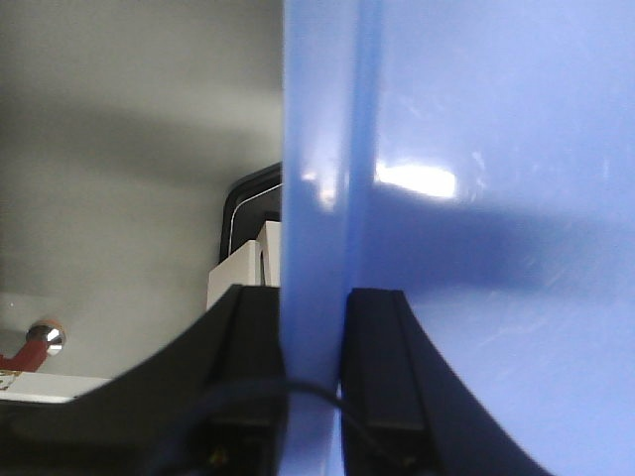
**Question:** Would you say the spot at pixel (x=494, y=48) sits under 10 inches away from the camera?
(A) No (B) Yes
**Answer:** B

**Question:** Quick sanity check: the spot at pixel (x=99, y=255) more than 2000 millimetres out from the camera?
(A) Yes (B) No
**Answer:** B

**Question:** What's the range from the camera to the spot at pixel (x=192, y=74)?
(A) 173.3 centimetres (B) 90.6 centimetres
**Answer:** B

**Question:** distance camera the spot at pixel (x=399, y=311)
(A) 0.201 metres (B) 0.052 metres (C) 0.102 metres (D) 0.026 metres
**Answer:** C

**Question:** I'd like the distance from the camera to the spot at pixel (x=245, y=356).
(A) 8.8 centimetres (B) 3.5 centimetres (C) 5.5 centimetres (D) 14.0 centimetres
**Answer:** A

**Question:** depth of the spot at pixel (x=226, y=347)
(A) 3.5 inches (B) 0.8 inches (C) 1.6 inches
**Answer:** A

